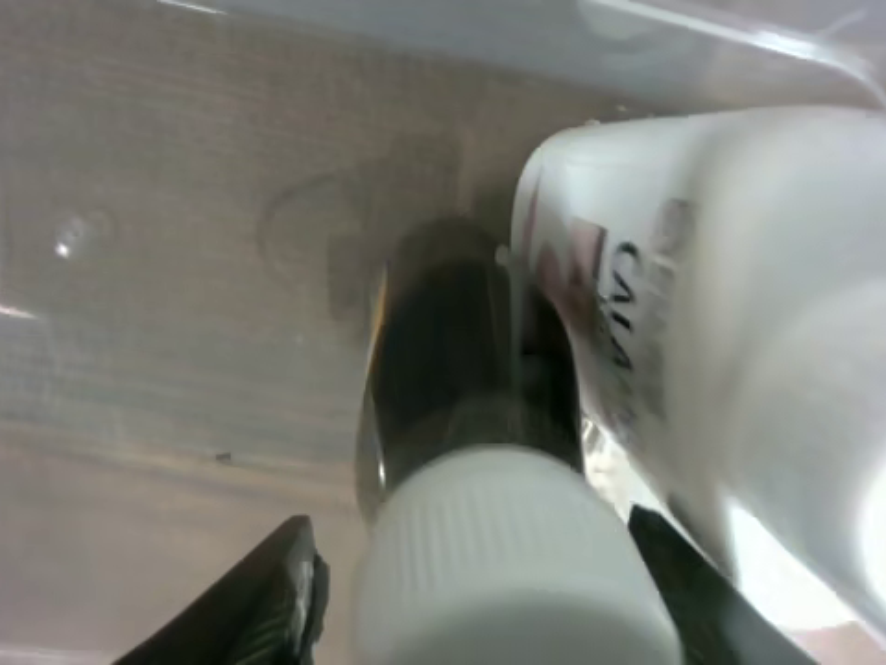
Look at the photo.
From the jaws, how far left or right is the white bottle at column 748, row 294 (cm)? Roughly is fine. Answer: My estimate is 4 cm right.
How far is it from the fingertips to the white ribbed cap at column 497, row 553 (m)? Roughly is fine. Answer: The gap is 0.04 m.
